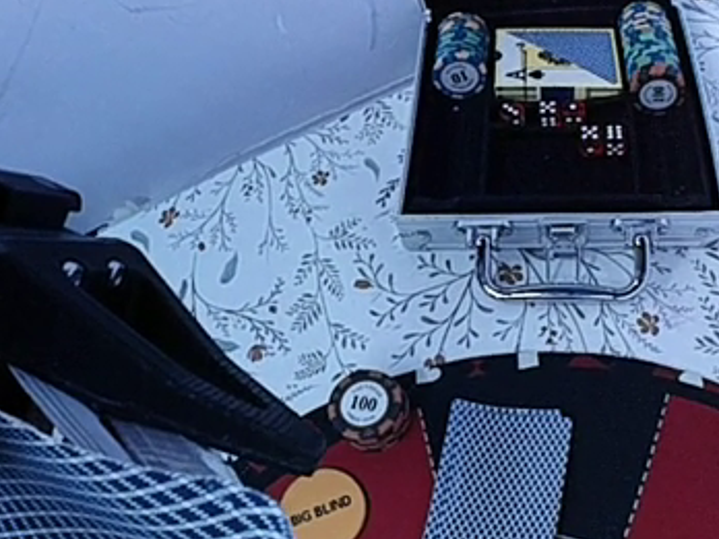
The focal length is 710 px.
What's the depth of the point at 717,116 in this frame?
~0.449 m.
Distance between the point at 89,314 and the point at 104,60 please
~0.444 m.
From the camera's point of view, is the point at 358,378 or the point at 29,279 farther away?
The point at 358,378.
